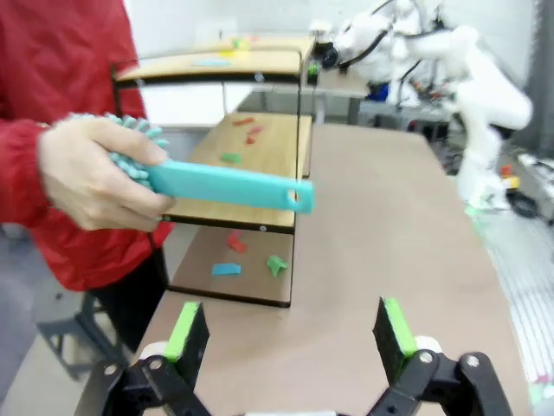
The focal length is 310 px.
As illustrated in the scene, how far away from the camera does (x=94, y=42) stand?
1.406 ft

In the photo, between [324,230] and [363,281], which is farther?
[324,230]

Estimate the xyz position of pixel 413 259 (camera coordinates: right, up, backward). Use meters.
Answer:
(0.248, -0.086, -0.552)

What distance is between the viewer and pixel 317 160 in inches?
33.78

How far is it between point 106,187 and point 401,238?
542 mm

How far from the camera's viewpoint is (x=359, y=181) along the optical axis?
770mm

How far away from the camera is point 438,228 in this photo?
628mm

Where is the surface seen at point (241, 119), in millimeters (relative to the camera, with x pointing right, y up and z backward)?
(-86, 206, -660)

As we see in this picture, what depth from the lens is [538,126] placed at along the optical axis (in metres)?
2.958

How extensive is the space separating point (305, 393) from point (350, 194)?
475mm

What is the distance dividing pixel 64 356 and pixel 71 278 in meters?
0.981

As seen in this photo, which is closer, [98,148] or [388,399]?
[388,399]

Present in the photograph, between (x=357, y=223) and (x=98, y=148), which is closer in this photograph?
(x=98, y=148)

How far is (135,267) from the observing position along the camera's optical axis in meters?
0.722

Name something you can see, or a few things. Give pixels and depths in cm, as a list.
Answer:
- flat plastic handle [230,185]: 23.7 cm

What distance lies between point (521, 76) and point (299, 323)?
4585 millimetres

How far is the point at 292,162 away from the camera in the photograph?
49.5cm

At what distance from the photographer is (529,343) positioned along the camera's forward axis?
20.27 inches
